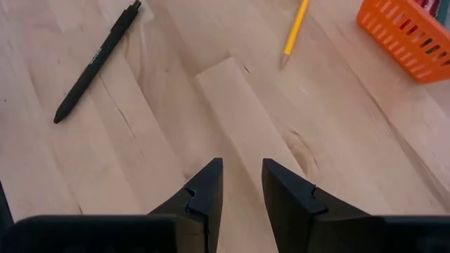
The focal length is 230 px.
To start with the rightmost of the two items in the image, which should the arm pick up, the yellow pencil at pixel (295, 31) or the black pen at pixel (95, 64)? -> the yellow pencil
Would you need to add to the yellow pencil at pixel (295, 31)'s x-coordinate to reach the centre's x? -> no
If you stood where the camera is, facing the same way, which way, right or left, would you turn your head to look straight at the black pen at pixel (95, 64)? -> left
